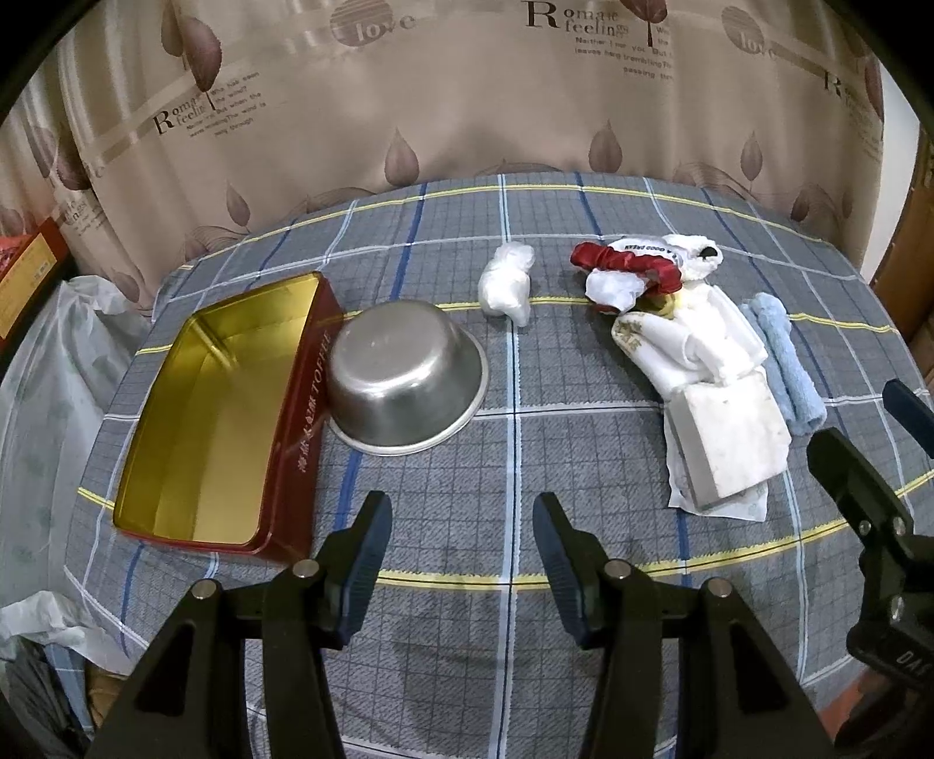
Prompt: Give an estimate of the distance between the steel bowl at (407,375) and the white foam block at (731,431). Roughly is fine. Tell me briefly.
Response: Roughly 20 cm in a straight line.

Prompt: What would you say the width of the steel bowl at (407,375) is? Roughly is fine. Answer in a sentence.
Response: It's about 11 cm across.

